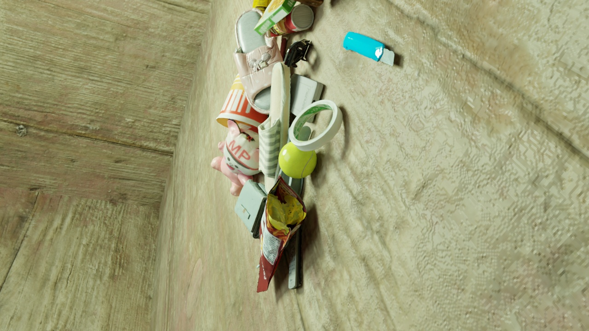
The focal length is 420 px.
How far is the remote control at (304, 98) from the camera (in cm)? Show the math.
Opposite edges: (295, 73), (295, 116)
True size parallel to the image plane ~ 8.3 cm
Apparent size = 116 - 73 = 43 px
Depth = focal length * true size / apparent size = 420 * 8.3 / 43 = 81.1 cm
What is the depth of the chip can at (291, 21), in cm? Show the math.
Opposite edges: (271, 36), (303, 3)
True size parallel to the image plane ~ 10.3 cm
Apparent size = sqrt((303 - 271)**2 + (36 - 3)**2) = 46 px
Depth = focal length * true size / apparent size = 420 * 10.3 / 46 = 94.0 cm
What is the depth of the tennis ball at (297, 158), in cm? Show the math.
Opposite edges: (278, 160), (316, 160)
True size parallel to the image plane ~ 6.6 cm
Apparent size = 316 - 278 = 38 px
Depth = focal length * true size / apparent size = 420 * 6.6 / 38 = 72.9 cm
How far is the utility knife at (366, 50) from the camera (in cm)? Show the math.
Opposite edges: (344, 38), (394, 57)
True size parallel to the image plane ~ 7.8 cm
Apparent size = sqrt((394 - 344)**2 + (57 - 38)**2) = 53 px
Depth = focal length * true size / apparent size = 420 * 7.8 / 53 = 61.8 cm
